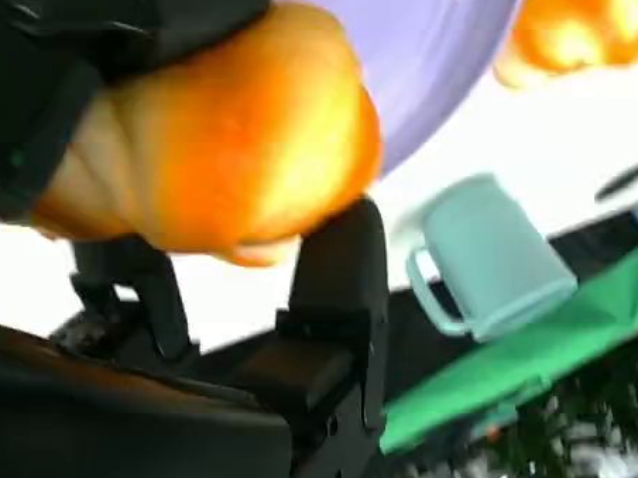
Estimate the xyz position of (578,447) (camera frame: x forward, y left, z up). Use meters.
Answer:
(3.278, -1.561, -1.260)

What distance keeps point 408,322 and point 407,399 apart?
4.54 inches

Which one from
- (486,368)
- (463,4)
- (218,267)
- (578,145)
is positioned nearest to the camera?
(463,4)

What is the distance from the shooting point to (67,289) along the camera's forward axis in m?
0.281

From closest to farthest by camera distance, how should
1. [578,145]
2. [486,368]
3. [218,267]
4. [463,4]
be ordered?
[463,4]
[218,267]
[578,145]
[486,368]

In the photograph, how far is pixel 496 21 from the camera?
0.726ft

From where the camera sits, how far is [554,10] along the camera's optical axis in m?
0.232

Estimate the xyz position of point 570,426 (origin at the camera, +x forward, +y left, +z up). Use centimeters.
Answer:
(328.7, -151.7, -113.2)

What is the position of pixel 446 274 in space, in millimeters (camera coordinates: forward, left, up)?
(390, -89, -25)

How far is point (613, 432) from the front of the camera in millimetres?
3160

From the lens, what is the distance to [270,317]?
0.446 meters

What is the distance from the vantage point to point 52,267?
259 mm

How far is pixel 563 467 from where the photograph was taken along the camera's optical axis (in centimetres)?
334.2

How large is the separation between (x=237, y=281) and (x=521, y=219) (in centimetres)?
19.6

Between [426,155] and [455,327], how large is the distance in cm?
11.6

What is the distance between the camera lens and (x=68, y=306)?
296mm

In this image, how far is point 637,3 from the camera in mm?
223

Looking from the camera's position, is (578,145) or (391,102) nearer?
(391,102)

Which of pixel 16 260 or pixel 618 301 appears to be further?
pixel 618 301

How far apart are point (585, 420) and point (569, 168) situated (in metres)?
3.315

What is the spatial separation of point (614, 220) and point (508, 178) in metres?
0.535

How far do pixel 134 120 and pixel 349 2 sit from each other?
14.4cm

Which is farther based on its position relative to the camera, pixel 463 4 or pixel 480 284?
pixel 480 284
